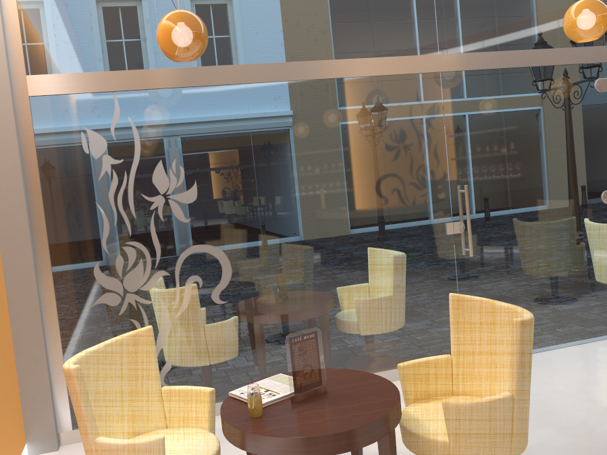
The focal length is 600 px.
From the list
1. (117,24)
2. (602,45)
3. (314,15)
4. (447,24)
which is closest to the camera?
(117,24)

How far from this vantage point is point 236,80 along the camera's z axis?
4.49 meters

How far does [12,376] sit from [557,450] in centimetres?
348

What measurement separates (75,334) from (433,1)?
3.82m

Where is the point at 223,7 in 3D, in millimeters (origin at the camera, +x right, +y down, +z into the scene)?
(-596, -1647, 4449)

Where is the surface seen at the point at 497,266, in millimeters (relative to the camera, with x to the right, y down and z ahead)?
(1668, 340, 5209)

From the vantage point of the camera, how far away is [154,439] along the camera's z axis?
2.61 meters

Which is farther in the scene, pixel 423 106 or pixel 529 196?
pixel 529 196

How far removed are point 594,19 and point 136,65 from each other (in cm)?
318

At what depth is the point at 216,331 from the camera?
4.56 meters

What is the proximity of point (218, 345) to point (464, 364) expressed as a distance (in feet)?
6.48

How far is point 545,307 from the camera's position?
17.6 ft

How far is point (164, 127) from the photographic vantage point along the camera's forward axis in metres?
4.37

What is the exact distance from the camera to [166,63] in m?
4.36

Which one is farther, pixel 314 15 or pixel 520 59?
pixel 520 59

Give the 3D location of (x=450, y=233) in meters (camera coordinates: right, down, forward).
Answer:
(1.23, 0.05, 5.06)

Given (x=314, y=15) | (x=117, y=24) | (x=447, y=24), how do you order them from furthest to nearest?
(x=447, y=24), (x=314, y=15), (x=117, y=24)

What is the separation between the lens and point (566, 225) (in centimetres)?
538

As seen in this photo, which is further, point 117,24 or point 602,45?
point 602,45

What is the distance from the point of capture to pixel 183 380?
4.51 m

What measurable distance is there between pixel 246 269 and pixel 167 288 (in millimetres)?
606

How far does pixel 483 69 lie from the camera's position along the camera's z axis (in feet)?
16.6

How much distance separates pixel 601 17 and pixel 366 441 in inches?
129
